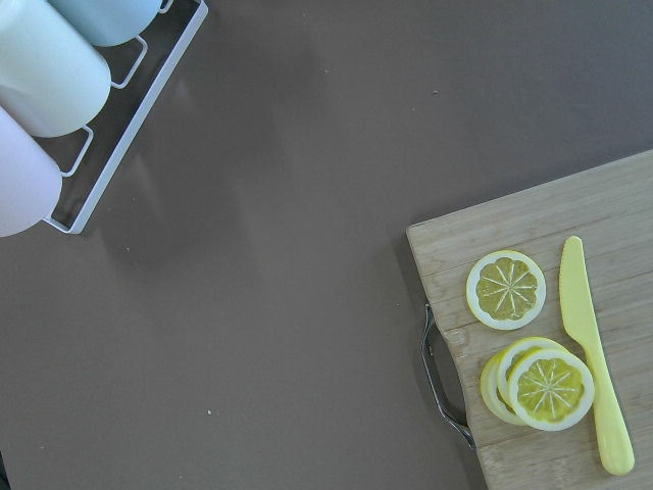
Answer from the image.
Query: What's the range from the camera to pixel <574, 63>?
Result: 0.37 m.
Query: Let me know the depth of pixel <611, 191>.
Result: 0.35 m or so.
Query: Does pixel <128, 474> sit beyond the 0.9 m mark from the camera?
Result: no
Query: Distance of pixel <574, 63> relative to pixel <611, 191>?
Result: It comes to 0.11 m.
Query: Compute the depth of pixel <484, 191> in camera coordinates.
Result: Estimated at 0.38 m.
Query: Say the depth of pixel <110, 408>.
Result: 0.40 m, roughly.
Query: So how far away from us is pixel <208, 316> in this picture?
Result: Roughly 0.39 m from the viewpoint.
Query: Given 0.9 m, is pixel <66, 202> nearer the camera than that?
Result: yes
